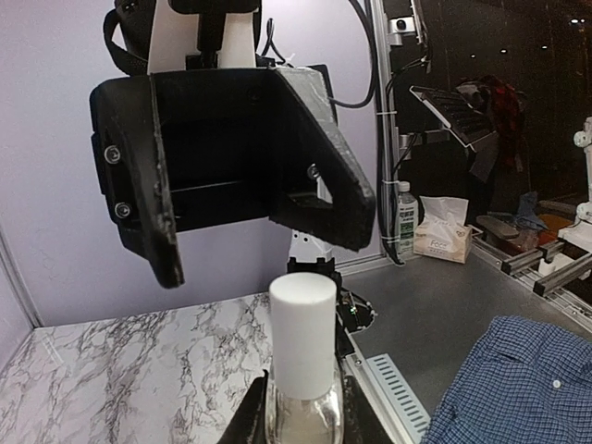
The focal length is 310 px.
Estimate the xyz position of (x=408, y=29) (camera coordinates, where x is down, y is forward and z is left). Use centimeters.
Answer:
(-44.2, 57.2, -23.7)

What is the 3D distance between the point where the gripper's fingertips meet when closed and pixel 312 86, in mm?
107

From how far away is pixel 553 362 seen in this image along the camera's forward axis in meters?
0.343

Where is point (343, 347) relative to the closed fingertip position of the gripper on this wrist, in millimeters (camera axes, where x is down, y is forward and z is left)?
(149, 407, -70)

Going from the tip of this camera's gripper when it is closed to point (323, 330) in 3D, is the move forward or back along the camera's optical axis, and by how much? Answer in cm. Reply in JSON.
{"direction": "back", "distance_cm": 2.4}

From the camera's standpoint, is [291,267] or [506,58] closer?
[291,267]

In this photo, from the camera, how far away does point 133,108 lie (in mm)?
74

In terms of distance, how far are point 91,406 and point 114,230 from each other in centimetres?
39.5

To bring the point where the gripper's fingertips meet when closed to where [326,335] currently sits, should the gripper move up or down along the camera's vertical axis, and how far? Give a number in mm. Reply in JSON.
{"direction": "up", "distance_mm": 28}

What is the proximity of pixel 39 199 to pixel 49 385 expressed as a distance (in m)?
0.427

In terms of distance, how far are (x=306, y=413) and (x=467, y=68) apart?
2.844 metres

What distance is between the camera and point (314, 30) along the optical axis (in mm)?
589

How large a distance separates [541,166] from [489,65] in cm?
111.2

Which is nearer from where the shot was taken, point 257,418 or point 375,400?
point 257,418

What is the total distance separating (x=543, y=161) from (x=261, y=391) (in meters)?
2.534

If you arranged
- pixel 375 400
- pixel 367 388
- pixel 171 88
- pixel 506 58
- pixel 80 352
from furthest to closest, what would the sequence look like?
pixel 506 58, pixel 80 352, pixel 367 388, pixel 375 400, pixel 171 88

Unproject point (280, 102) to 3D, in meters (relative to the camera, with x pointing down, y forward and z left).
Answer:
(-0.047, 0.112, 0.008)

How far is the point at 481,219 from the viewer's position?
1.220 m

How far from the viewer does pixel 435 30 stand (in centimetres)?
199.8

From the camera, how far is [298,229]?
116mm

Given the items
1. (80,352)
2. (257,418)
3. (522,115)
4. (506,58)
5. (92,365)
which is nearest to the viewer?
(257,418)

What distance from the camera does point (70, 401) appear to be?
39.3 centimetres

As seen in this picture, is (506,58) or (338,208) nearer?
(338,208)

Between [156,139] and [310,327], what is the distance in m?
0.057

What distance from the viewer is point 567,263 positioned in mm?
606

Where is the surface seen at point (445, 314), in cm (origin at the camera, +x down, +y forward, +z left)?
(16.6, 54.5, -27.7)

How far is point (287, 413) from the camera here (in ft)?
0.230
